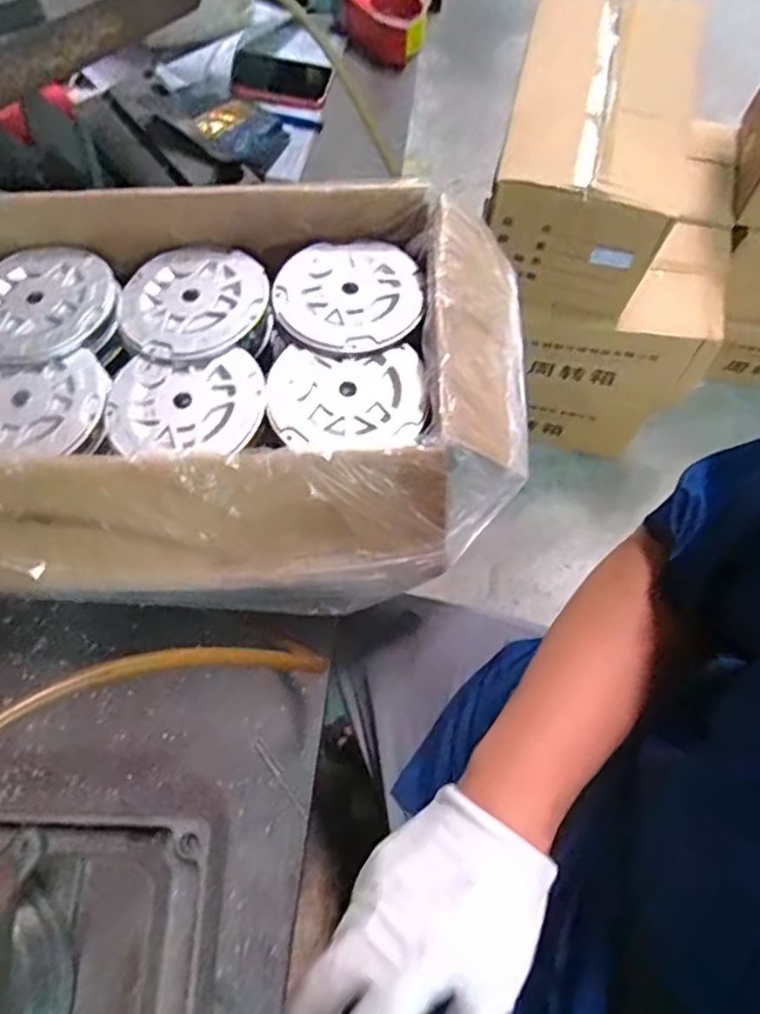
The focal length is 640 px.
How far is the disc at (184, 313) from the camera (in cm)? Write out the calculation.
Endpoints: (117, 307), (269, 307)
Physical span: about 14.0 cm
Apparent span = 269 - 117 = 152 px
Depth = focal length * physical span / apparent span = 640 * 14.0 / 152 = 58.9 cm
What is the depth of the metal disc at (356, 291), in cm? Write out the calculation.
Endpoints: (270, 296), (424, 296)
Physical span: about 14.0 cm
Apparent span = 424 - 270 = 154 px
Depth = focal length * physical span / apparent span = 640 * 14.0 / 154 = 58.2 cm
